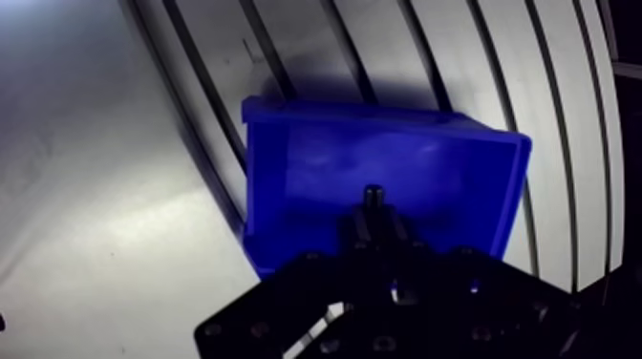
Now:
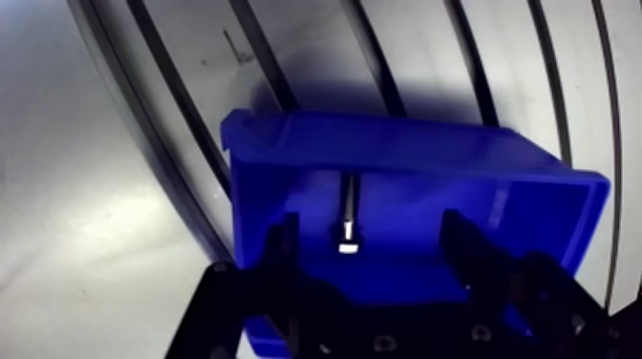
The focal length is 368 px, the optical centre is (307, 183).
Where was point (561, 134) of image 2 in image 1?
[509, 118]
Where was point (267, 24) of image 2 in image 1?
[274, 34]
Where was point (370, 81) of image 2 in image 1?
[349, 76]
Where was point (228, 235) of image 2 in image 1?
[239, 198]
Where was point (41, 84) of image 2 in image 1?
[93, 73]
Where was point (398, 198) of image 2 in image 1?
[374, 167]
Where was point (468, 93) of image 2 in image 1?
[425, 84]
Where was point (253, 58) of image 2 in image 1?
[264, 60]
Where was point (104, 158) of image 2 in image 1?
[143, 133]
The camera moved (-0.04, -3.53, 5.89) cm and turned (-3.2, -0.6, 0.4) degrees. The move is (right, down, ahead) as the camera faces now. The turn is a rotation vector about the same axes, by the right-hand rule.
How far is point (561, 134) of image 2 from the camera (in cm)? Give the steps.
In image 1: (509, 118)
Lens distortion: too large to triangulate
Estimated depth ≈ 19.5 cm
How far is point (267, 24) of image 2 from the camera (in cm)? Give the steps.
In image 1: (274, 34)
Lens distortion: too large to triangulate
Estimated depth ≈ 16.8 cm
